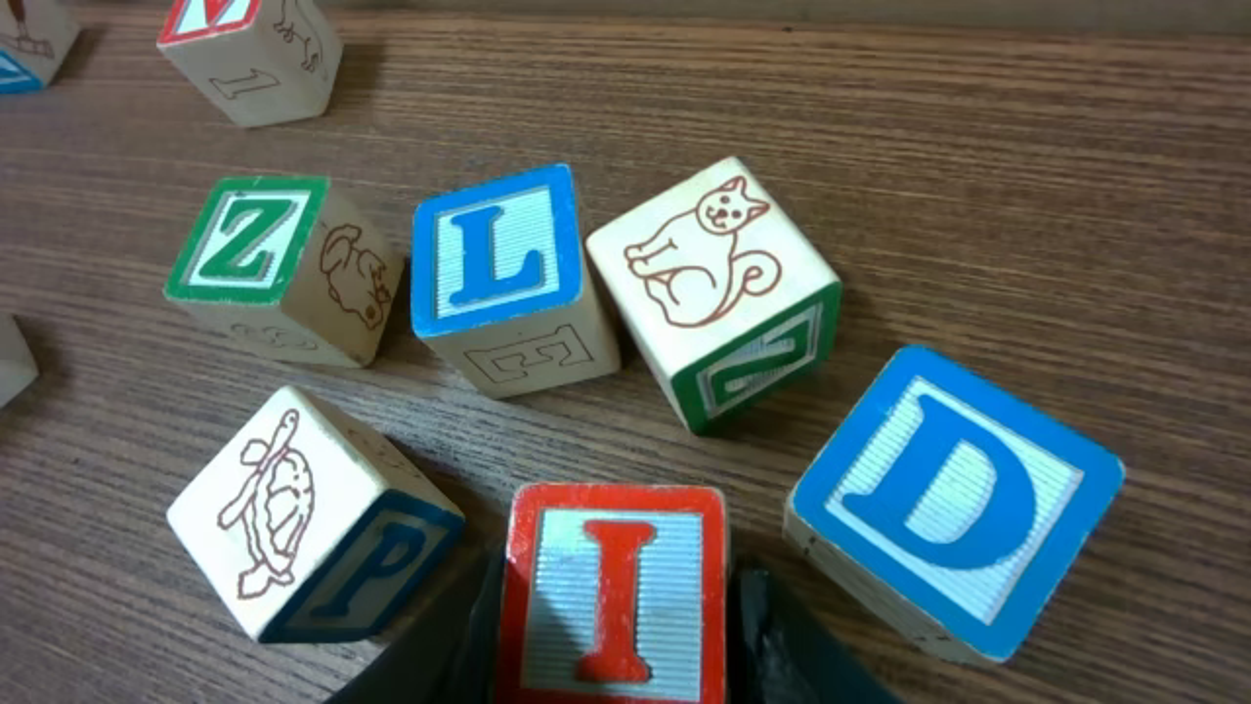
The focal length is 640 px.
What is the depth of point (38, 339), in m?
0.17
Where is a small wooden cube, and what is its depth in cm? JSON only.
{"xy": [724, 284], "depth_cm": 9.9}
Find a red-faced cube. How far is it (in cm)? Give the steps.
Position in the image: (618, 548)
Edges: (505, 594), (724, 594)
Apparent size = 724 - 505 = 219 px
Actual size ≈ 2.9 cm
Depth = focal length × actual size / apparent size = 640 × 2.9 / 219 = 8.5 cm
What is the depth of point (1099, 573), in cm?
9.9
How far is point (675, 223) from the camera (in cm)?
10.5
